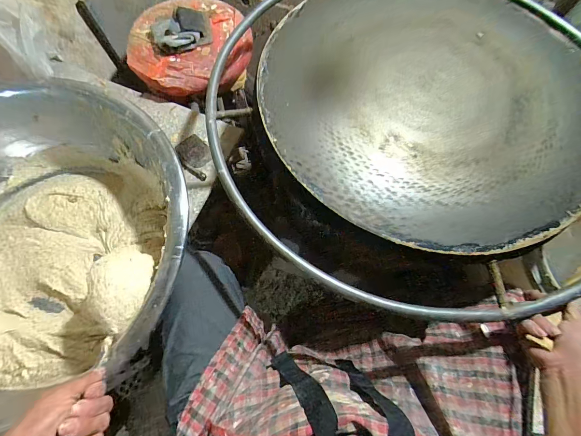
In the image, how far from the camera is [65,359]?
0.538m

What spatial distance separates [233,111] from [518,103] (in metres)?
0.520

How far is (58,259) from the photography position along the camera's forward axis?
62.1cm

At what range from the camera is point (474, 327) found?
1.667ft

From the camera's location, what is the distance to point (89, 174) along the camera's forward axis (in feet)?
2.320

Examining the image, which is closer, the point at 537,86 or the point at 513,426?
the point at 513,426

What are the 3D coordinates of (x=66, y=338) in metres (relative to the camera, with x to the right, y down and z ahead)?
(-0.392, 0.208, 0.548)

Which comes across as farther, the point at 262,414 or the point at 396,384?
the point at 396,384

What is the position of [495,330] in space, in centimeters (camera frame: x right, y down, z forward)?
(31.6, 17.1, 48.3)

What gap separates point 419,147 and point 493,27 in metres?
0.357

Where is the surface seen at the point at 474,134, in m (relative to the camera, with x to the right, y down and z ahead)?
(0.320, -0.148, 0.522)

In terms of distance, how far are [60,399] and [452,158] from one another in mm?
615

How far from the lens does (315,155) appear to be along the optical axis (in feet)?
1.637

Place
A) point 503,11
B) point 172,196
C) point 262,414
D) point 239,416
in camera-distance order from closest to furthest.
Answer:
point 262,414 < point 239,416 < point 172,196 < point 503,11

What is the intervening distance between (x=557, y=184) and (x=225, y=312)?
609mm

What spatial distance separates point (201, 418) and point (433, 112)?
2.015ft

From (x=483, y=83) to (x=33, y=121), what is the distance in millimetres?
913

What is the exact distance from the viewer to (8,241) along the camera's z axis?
0.623m

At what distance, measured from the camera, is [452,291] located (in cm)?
56.4

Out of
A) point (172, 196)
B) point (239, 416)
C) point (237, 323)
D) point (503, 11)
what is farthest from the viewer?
point (503, 11)

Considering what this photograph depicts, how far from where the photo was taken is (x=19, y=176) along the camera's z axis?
679 mm

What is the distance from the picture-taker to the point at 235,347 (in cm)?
53.0

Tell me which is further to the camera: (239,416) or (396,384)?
(396,384)
